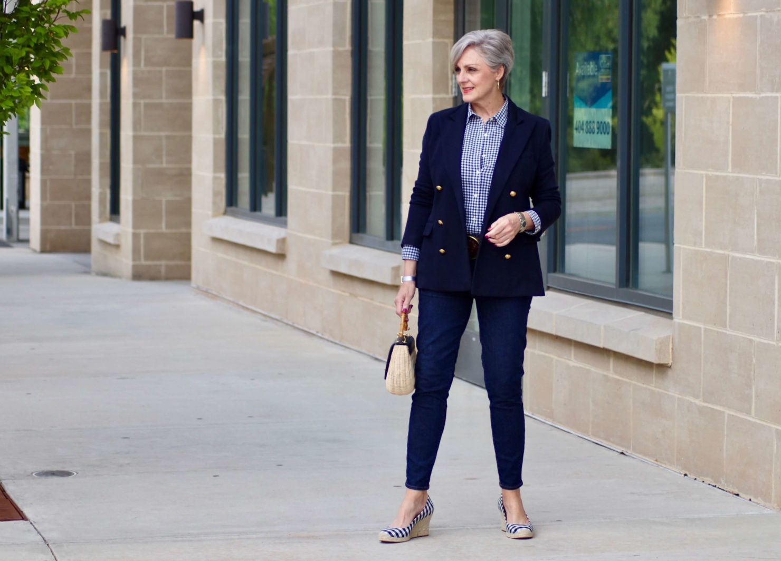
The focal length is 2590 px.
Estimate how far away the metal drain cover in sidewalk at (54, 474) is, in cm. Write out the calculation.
Opposite edges: (32, 474), (76, 473)
Real span ≈ 20.2 cm
Apparent span = √((76 − 32)² + (474 − 473)²) = 44 px
Depth = focal length × real span / apparent span = 2590 × 20.2 / 44 = 1189.0 cm
